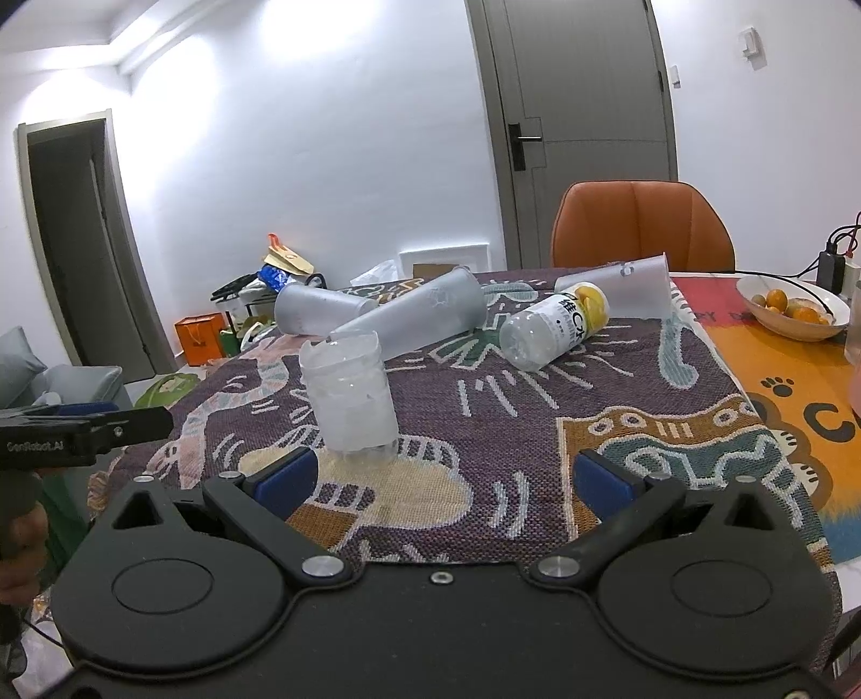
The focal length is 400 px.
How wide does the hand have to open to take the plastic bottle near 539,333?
5.9 cm
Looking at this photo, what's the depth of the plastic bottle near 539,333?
38.9 cm
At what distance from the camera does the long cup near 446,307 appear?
47.7 cm
